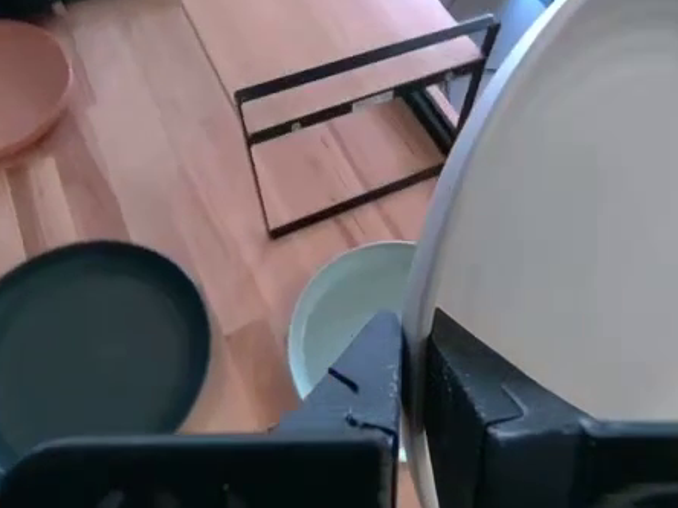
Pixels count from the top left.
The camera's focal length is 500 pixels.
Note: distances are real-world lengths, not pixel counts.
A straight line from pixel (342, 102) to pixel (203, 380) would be 233 mm long.
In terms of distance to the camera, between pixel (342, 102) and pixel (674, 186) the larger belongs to pixel (342, 102).
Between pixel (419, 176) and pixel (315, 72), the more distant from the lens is pixel (419, 176).
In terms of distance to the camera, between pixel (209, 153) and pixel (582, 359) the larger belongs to pixel (209, 153).
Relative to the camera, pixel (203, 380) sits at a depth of 384 mm.
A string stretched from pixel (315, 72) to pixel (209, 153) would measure 223 mm.
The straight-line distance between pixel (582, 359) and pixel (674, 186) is 59 mm.
